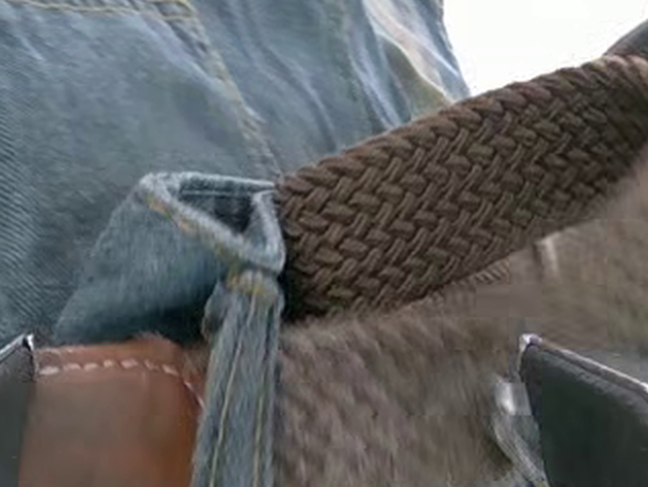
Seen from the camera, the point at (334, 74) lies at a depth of 0.284 m.
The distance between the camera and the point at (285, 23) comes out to 0.268 m.
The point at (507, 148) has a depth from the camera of 0.132 m.
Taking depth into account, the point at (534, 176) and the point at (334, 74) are 0.162 m apart.
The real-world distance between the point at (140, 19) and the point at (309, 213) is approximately 0.090 m.
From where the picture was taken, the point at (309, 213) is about 0.124 m away.
